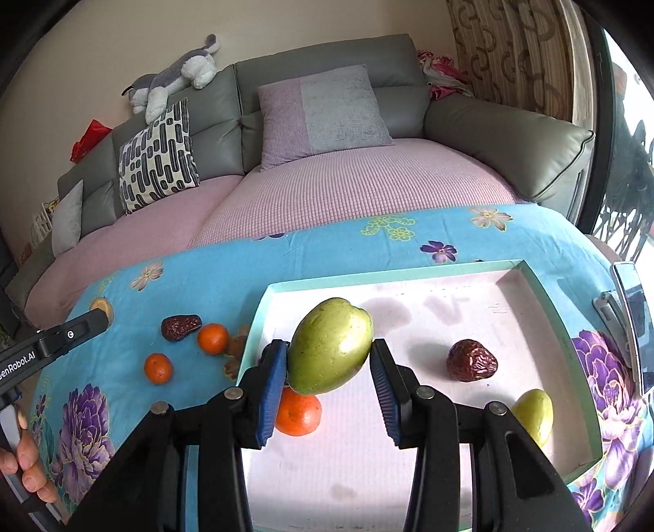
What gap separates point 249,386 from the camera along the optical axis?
8.4 cm

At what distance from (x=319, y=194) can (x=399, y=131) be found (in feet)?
1.831

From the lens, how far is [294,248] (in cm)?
35.7

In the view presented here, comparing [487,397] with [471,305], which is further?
[471,305]

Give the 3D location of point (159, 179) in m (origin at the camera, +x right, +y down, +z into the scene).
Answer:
(-0.608, -0.375, 0.713)

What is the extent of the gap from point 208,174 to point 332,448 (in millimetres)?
1000

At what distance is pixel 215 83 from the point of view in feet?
2.450

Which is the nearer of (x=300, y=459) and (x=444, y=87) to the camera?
(x=300, y=459)

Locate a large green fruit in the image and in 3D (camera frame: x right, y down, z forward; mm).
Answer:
(332, 346), at (3, 28, 108)

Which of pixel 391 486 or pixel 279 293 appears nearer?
pixel 391 486

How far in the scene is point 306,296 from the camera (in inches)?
10.53

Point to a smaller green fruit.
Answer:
(533, 414)

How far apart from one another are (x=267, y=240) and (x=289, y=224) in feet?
0.229

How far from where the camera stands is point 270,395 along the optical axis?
0.271 feet

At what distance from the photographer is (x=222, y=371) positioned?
9.10 inches

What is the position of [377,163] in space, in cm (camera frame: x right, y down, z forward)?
(12.2, -27.7, 53.6)

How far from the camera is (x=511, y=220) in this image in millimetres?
316

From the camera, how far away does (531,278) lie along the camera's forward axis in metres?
0.205

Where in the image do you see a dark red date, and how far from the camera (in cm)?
(472,359), 15.9 cm

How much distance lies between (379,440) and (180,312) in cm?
29.5

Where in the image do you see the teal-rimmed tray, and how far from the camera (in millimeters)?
[391, 272], 246 millimeters
